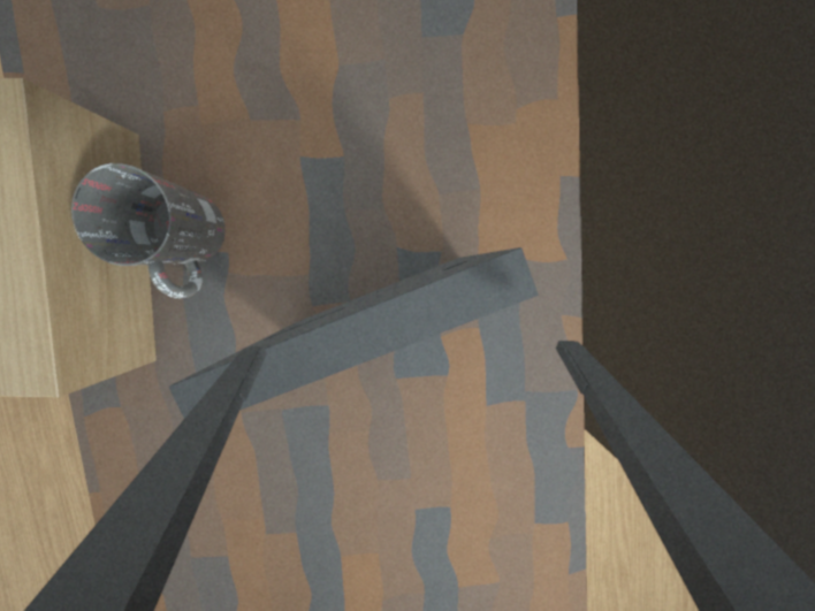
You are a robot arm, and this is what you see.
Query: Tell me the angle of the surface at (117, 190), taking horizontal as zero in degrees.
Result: 88 deg
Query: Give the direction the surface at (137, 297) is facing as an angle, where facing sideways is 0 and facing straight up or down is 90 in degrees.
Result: 0 deg
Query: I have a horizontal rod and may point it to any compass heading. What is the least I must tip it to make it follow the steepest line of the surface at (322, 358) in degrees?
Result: 0 deg
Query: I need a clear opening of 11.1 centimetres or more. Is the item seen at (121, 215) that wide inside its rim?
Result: no
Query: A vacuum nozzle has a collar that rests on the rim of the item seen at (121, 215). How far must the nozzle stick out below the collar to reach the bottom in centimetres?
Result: 6.7 centimetres
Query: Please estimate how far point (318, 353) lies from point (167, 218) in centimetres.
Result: 25.1 centimetres
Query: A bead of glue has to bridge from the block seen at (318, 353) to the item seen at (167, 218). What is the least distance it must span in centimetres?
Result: 7.8 centimetres
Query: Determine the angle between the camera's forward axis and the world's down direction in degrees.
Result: 7 deg
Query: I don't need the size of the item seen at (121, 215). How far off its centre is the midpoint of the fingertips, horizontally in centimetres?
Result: 21.3 centimetres
